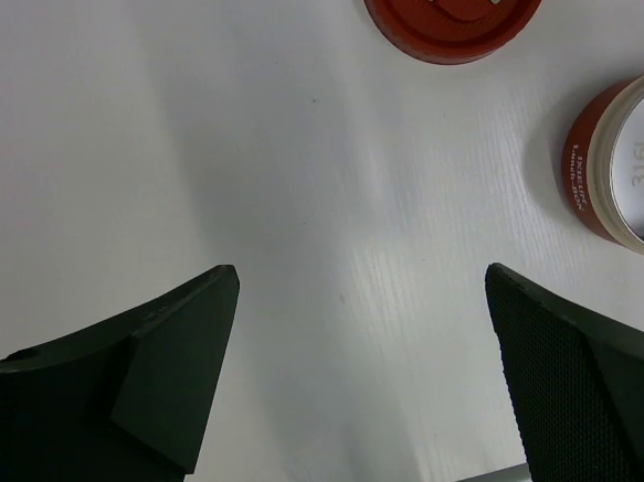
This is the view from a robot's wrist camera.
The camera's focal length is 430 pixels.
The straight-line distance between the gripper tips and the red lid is 19.1 cm.
